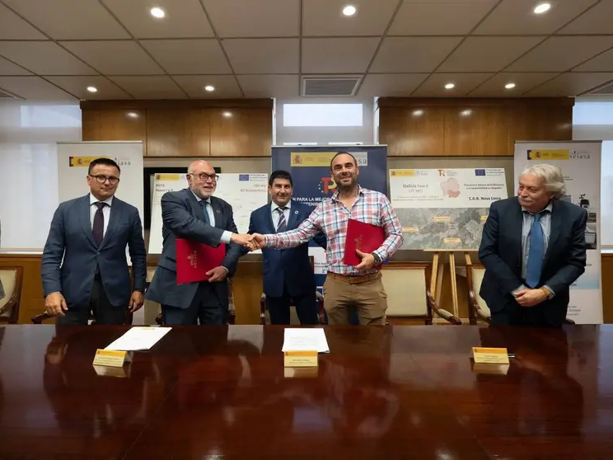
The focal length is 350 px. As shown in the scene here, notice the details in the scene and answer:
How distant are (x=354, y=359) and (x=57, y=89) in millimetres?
4577

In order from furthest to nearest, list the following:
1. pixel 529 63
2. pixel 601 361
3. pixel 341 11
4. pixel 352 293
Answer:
1. pixel 529 63
2. pixel 341 11
3. pixel 352 293
4. pixel 601 361

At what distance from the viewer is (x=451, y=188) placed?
14.2ft

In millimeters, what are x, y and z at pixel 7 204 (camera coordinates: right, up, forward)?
(-3976, 335, 4621)

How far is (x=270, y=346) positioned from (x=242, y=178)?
10.7ft

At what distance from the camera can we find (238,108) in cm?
440

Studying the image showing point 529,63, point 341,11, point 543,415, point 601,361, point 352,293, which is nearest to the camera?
point 543,415

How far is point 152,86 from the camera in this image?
12.9 feet

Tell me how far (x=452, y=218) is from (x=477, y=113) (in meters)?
1.39

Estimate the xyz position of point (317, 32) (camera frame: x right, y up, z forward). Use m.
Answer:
(0.09, 1.60, 2.85)

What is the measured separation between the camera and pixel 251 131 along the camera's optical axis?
14.5ft

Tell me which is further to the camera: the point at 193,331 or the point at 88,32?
the point at 88,32

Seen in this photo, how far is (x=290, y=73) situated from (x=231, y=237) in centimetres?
226

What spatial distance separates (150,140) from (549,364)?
4.51 metres

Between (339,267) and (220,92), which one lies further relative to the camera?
(220,92)

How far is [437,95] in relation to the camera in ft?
14.2

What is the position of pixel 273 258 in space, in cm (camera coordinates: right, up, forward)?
(-26, -22, 277)

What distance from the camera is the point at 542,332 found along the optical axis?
1.56 meters

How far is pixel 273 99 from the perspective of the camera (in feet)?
14.6

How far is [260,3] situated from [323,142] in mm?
2409

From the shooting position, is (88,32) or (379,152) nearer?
(88,32)

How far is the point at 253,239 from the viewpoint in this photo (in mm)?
2186

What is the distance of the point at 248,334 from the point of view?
151cm
